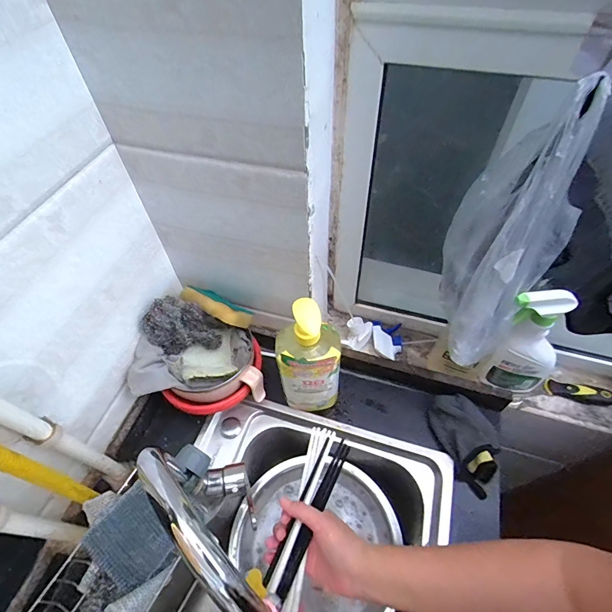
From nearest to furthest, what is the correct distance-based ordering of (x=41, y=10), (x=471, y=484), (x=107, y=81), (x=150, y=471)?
(x=150, y=471) < (x=41, y=10) < (x=107, y=81) < (x=471, y=484)

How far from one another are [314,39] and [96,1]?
0.199m

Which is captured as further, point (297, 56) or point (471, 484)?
point (471, 484)

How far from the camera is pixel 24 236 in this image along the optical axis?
373 mm

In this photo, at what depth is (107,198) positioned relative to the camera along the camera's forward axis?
1.517 ft

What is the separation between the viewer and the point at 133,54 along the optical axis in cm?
35.4

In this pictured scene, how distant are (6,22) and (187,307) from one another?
365mm

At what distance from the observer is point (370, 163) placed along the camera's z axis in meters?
0.489

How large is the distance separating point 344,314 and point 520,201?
42.4 cm

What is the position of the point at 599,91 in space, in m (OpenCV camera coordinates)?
(0.272, -0.199, 0.339)

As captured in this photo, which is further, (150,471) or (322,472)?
(322,472)

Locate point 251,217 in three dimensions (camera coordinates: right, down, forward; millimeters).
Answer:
(-72, -117, 481)

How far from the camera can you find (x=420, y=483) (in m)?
0.582

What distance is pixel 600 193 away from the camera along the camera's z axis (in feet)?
3.320

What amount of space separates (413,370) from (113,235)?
0.518 m

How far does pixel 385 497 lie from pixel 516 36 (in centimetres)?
67.0

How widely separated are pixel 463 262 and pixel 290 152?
0.283 meters

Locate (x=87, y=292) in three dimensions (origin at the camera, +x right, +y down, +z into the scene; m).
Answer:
(-0.281, -0.017, 0.470)

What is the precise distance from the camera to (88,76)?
15.34 inches

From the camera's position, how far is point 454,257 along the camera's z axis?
1.673 ft

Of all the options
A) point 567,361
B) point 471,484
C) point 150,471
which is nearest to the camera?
point 150,471

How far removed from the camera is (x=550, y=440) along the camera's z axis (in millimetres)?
706
